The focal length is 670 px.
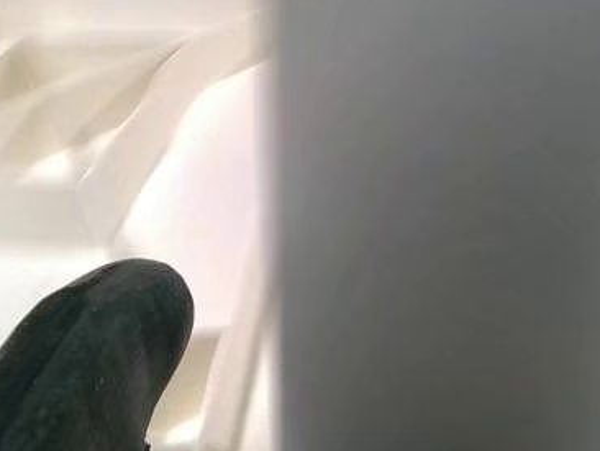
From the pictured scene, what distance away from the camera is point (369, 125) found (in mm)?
49

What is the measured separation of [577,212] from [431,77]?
0.014m

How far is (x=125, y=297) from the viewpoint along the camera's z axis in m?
0.081

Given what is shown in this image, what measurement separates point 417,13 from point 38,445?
1.90 inches

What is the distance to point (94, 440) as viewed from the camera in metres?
0.067

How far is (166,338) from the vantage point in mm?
86

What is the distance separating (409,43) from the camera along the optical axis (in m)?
0.045

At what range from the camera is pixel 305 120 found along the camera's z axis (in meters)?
0.051

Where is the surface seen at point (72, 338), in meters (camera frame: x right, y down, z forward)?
(-0.024, 0.012, 0.071)

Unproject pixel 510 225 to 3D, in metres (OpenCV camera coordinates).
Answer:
(0.015, 0.000, 0.048)

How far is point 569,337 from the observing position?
53 mm

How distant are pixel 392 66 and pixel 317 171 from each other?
0.035 ft

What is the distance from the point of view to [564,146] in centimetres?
4.5

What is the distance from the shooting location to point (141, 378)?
7.9 centimetres

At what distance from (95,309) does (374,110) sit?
4.4cm

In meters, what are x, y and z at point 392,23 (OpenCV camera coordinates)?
(0.006, -0.014, 0.045)
